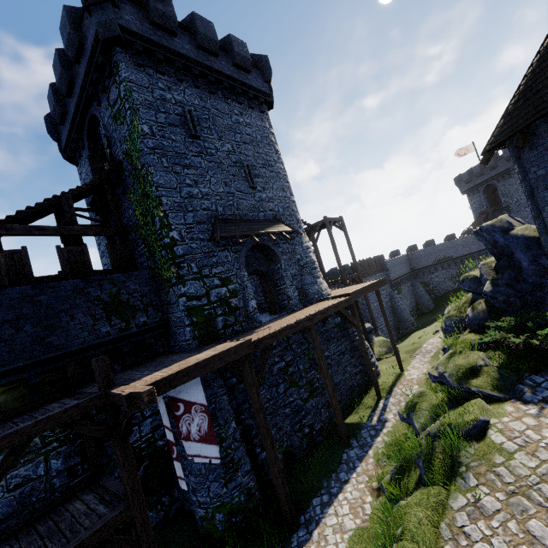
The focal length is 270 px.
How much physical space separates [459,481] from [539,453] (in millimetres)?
1833

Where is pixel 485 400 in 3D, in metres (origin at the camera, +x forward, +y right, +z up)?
(8.55, 6.62, -3.94)

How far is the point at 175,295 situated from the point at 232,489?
7449 millimetres

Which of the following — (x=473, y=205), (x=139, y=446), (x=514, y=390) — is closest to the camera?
(x=514, y=390)

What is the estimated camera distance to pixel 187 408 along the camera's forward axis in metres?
7.84

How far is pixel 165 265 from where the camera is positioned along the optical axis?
38.9ft

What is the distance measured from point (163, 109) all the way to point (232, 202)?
529cm

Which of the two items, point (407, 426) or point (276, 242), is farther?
point (276, 242)

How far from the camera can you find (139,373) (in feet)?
30.0

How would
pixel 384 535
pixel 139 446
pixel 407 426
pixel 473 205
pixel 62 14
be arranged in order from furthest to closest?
1. pixel 473 205
2. pixel 62 14
3. pixel 407 426
4. pixel 139 446
5. pixel 384 535

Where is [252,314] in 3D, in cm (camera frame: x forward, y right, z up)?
(1347, -107, -200)

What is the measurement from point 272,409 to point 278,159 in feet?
49.7

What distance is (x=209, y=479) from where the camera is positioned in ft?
30.4

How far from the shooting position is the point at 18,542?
740 centimetres

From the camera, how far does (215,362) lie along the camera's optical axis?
8352 mm

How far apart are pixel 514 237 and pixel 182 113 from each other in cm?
1630

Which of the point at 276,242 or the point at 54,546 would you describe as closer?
the point at 54,546

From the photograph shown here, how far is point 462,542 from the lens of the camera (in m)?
5.18

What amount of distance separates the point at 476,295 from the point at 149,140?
17289 mm

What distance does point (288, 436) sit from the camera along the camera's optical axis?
12.1m

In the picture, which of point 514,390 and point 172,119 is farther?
point 172,119

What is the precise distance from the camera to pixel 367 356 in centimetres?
1491

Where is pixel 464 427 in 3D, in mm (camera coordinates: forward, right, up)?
(7344, 5106, -4119)
